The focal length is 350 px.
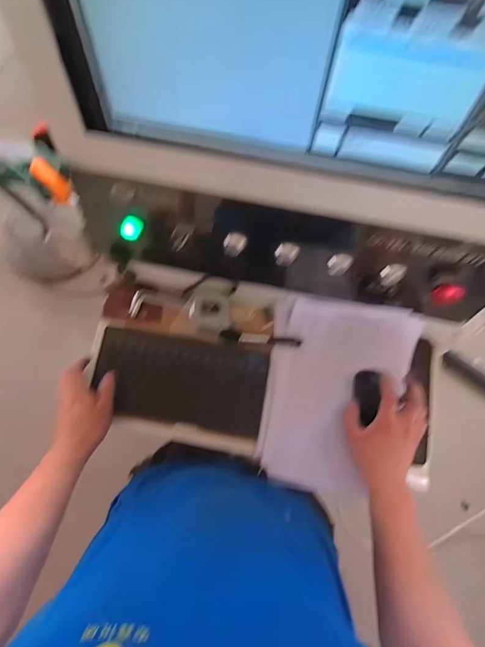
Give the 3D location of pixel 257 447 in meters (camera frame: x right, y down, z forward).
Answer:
(0.024, 0.200, 0.572)

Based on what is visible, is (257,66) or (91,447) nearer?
(257,66)

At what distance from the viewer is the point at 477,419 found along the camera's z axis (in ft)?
4.70

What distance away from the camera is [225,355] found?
58.2 cm

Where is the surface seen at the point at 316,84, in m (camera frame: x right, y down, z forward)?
(0.069, -0.224, 0.326)

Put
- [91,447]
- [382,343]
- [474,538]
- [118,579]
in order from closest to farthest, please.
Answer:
[118,579], [91,447], [382,343], [474,538]

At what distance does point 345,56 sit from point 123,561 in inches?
21.02

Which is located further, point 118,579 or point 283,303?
point 283,303

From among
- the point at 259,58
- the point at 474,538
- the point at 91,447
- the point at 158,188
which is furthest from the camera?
the point at 474,538

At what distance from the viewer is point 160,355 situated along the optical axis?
0.58 metres

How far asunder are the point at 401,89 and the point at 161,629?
22.35 inches

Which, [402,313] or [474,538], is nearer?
[402,313]

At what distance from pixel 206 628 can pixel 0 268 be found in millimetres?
1666

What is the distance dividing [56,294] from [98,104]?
56.19 inches

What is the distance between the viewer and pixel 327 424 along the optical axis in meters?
0.58

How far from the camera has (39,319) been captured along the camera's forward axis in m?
1.70

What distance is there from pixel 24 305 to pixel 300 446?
61.93 inches

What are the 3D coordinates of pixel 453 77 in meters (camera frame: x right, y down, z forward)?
(0.181, -0.212, 0.299)

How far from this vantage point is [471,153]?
35.0cm

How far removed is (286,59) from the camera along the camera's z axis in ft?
1.04

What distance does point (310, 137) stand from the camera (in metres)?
0.37

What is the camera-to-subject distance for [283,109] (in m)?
0.35

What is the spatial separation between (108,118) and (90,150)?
42 millimetres
